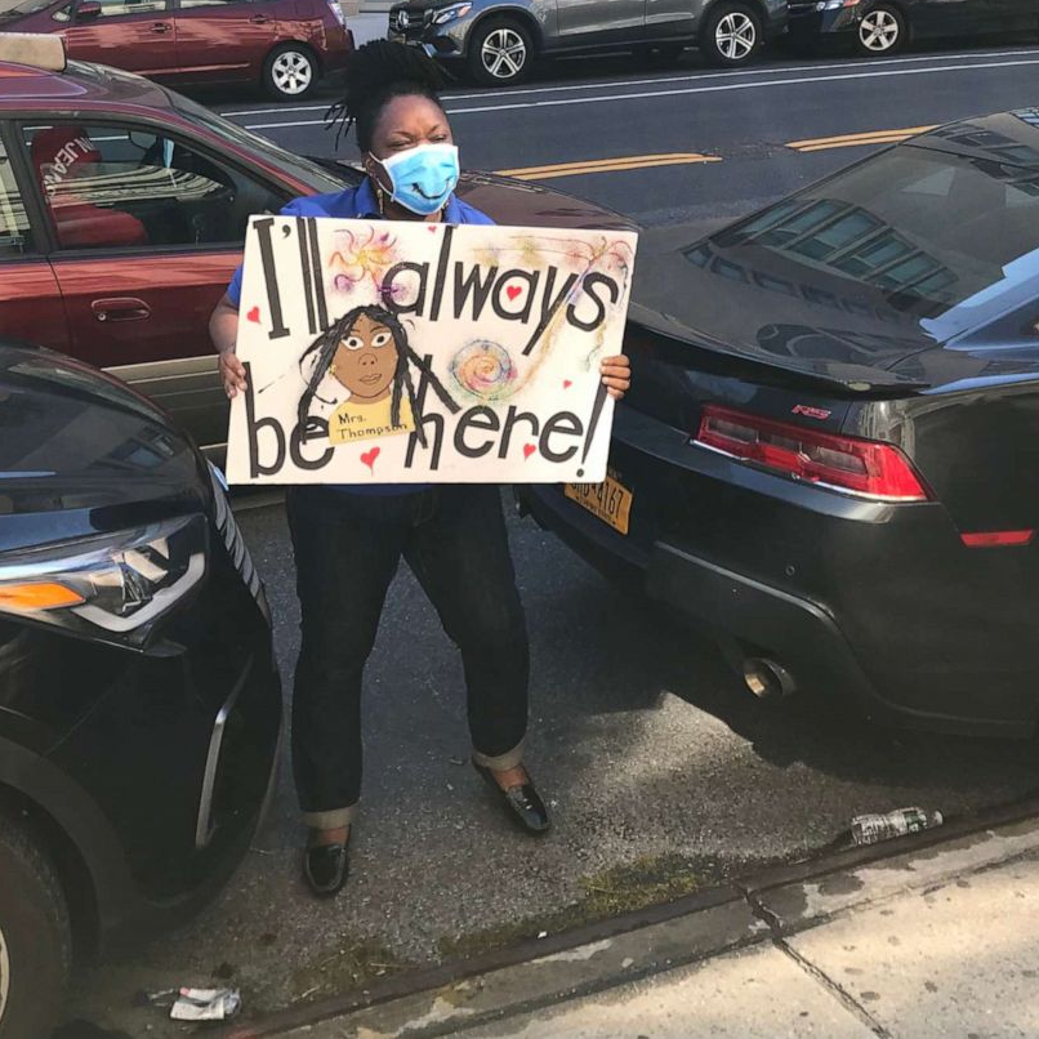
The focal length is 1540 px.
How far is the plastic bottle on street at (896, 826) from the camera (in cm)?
351.8
